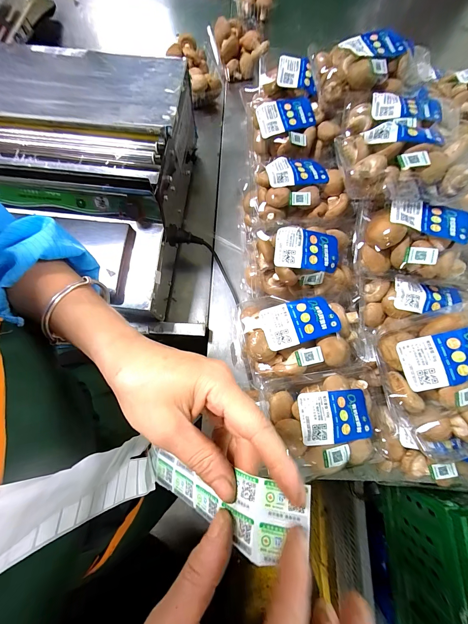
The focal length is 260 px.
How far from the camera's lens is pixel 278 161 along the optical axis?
0.434 meters

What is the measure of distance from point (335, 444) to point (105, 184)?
0.466m

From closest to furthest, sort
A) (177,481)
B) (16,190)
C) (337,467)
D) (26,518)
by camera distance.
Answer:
(26,518) < (177,481) < (337,467) < (16,190)

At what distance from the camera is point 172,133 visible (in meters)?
0.409

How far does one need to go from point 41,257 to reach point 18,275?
0.022 metres

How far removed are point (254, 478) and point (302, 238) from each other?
1.007ft

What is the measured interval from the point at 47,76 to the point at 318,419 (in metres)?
0.672

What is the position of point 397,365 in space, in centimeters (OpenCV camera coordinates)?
(20.3, 6.7, 32.5)

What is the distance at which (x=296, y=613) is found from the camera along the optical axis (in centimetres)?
10.9

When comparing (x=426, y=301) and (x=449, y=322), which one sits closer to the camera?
(x=449, y=322)

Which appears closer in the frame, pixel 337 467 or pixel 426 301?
pixel 337 467

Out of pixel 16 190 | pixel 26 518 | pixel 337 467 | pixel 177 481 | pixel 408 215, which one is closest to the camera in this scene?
pixel 26 518

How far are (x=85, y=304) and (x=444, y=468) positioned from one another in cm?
49.8

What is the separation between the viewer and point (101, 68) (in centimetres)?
43.9

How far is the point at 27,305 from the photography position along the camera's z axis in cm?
21.4

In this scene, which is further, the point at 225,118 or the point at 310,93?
the point at 225,118

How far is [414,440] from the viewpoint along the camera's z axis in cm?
37.9

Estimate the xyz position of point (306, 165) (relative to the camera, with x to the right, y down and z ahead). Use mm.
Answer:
(121, -246, 438)

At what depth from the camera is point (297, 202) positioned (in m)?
0.420

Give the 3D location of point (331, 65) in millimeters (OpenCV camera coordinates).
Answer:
(163, -411, 436)

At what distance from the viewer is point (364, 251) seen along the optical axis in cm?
37.6

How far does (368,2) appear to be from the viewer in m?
1.008

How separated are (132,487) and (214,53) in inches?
35.49
